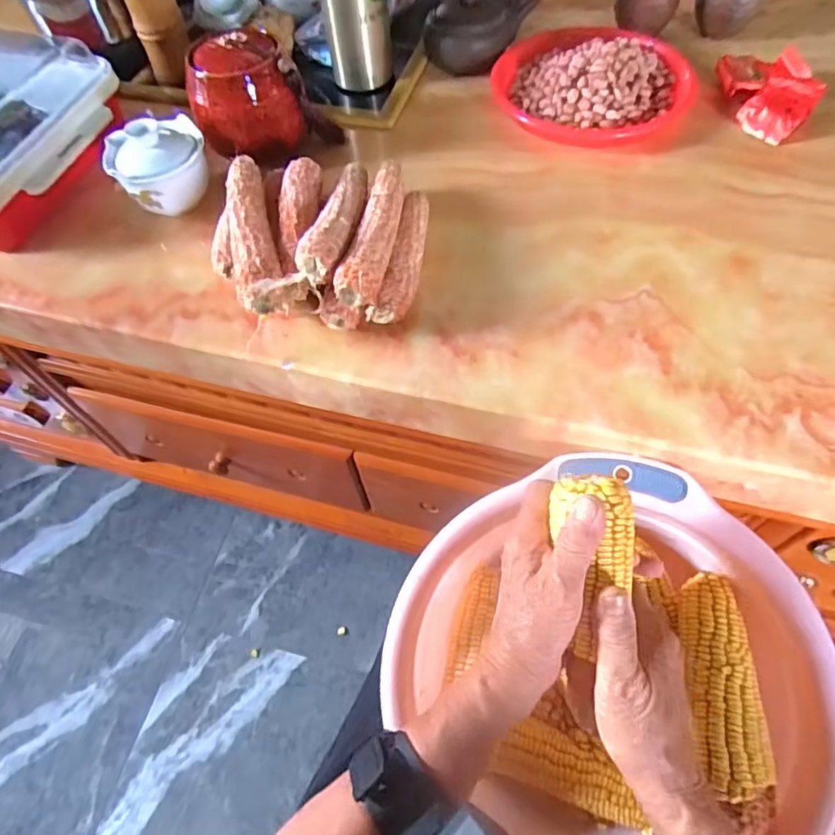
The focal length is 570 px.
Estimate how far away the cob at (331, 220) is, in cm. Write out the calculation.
Edges: (363, 166), (305, 277)
Real size ~ 10.1 cm
Apparent size = sqrt((363 - 305)**2 + (277 - 166)**2) = 125 px
Depth = focal length * real size / apparent size = 570 * 10.1 / 125 = 46.1 cm
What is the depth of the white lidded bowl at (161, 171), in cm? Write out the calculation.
Edges: (102, 166), (208, 166)
Real size ~ 9.6 cm
Apparent size = 208 - 102 = 106 px
Depth = focal length * real size / apparent size = 570 * 9.6 / 106 = 51.6 cm
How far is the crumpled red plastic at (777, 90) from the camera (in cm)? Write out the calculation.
Edges: (719, 86), (826, 86)
Real size ~ 10.5 cm
Apparent size = 826 - 719 = 107 px
Depth = focal length * real size / apparent size = 570 * 10.5 / 107 = 55.9 cm
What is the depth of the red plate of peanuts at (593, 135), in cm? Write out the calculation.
Edges: (490, 84), (697, 84)
Real size ~ 21.4 cm
Apparent size = 697 - 490 = 207 px
Depth = focal length * real size / apparent size = 570 * 21.4 / 207 = 58.9 cm
